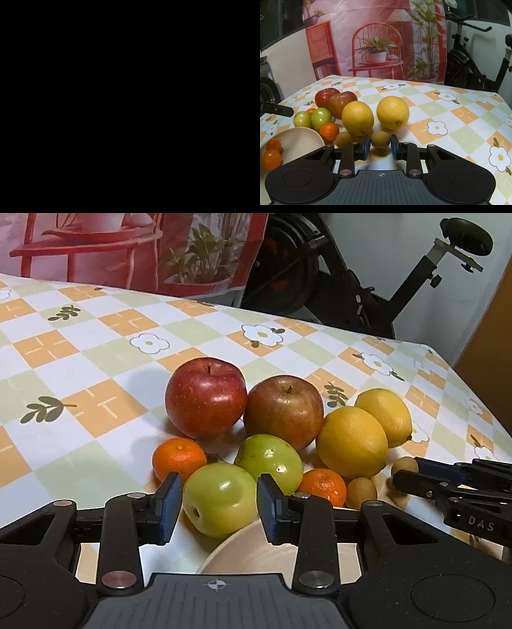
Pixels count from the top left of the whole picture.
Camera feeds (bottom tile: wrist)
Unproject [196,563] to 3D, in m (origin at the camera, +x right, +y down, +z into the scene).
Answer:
(-0.035, 0.089, 0.193)

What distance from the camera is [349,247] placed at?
136.3cm

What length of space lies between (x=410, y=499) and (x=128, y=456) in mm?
253

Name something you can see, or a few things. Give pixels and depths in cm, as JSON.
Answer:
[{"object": "green apple", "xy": [220, 499], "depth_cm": 18.6}]

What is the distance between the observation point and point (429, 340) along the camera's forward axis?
1.344 metres

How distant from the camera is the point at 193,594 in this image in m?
0.058

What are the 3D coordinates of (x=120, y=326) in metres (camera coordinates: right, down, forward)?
(-0.157, -0.110, 0.358)

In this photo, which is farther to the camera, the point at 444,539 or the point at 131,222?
the point at 131,222

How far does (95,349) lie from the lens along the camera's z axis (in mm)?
313

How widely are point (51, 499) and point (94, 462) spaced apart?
4.5cm

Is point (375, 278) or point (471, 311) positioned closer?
point (471, 311)

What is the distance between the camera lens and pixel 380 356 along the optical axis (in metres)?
0.508

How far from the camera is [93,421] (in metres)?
0.247

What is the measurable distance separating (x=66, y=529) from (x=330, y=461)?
0.220m

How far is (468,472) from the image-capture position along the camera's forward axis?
25.7cm

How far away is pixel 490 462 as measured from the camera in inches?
10.37

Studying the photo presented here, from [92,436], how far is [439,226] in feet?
4.892

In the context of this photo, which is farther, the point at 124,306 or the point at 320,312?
the point at 320,312
